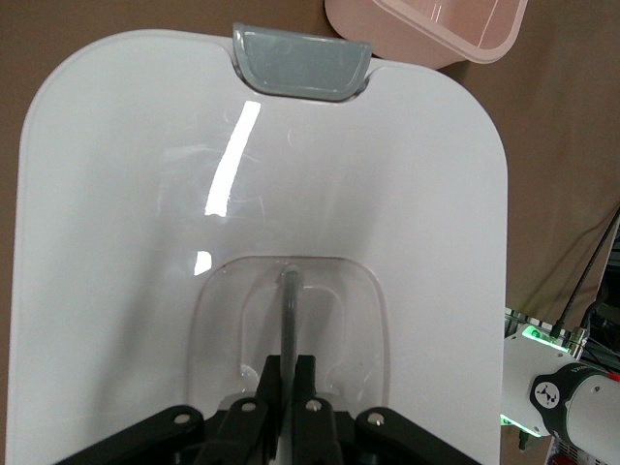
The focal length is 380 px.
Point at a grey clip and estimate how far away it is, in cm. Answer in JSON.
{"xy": [281, 63], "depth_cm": 15.9}
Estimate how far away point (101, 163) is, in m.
0.155
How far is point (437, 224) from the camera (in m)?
0.189
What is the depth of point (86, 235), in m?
0.156
